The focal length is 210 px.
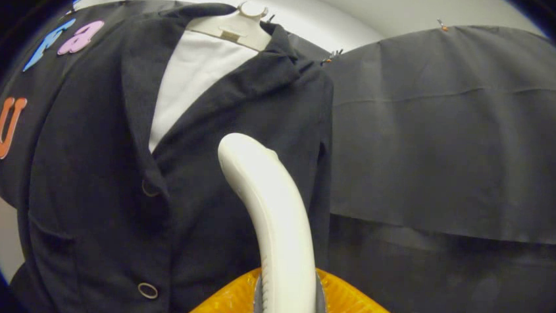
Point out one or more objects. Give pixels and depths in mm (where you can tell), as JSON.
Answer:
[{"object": "garment steamer", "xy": [272, 240], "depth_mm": 105}, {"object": "black cloth wall", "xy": [459, 142], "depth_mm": 313}, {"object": "pale hanger", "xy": [236, 27]}, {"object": "white shirt", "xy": [193, 76], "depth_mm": 205}, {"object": "hem", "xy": [164, 288], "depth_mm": 142}, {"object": "black jacket", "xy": [131, 207], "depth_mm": 153}]

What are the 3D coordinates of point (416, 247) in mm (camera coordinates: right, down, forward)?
(285, 206, 329)

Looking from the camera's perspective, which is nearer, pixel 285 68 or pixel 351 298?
pixel 351 298

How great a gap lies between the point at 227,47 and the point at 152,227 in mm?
246

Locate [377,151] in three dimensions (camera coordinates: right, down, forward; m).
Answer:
(0.241, -0.019, 0.481)

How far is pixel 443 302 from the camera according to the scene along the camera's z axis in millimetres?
213

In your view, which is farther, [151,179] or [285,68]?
[285,68]

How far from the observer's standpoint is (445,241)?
282 millimetres

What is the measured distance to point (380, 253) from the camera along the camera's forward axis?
386 millimetres

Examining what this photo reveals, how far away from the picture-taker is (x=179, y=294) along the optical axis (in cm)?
15.0

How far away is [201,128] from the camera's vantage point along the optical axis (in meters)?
0.192

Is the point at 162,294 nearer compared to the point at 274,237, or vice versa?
the point at 274,237

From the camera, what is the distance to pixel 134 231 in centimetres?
14.6

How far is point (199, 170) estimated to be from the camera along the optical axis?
188 mm

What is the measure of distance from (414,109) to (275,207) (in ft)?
1.600

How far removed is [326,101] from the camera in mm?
305

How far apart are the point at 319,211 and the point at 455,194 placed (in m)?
0.286

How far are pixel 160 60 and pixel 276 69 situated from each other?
0.136m
